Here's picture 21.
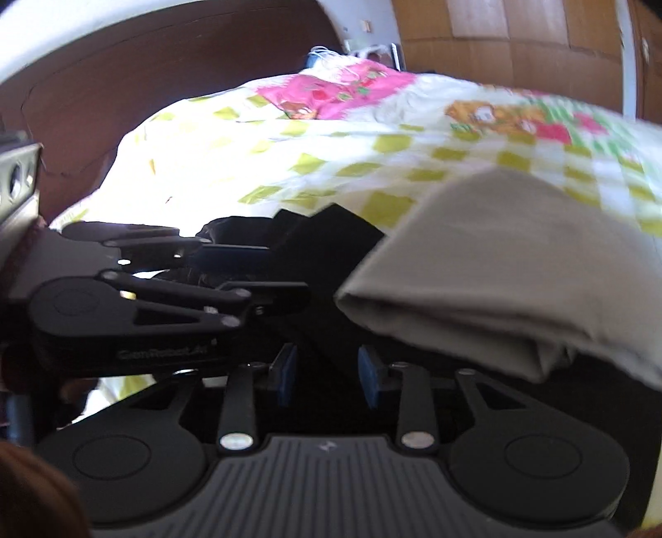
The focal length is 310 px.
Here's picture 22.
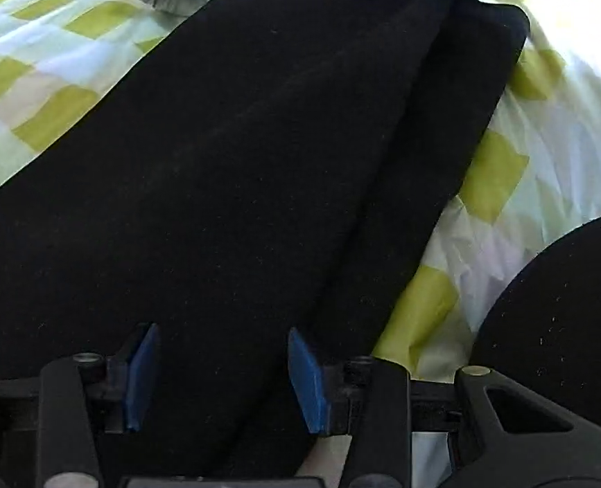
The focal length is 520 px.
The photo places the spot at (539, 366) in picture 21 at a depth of 14.3cm.
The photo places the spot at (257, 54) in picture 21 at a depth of 92.7cm.
